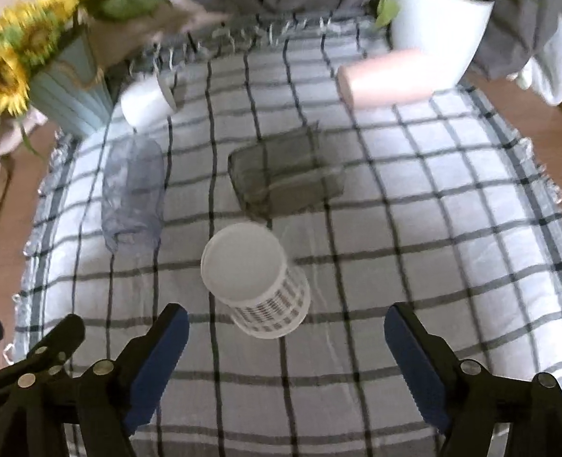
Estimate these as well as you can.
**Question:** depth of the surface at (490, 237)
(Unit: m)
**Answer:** 0.250 m

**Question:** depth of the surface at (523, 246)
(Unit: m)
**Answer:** 0.238 m

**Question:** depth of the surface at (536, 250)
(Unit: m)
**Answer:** 0.233 m

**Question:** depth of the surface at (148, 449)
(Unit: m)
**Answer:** 0.201 m

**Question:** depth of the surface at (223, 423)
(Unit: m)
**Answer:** 0.211 m

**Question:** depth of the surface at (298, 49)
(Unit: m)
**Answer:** 0.426 m

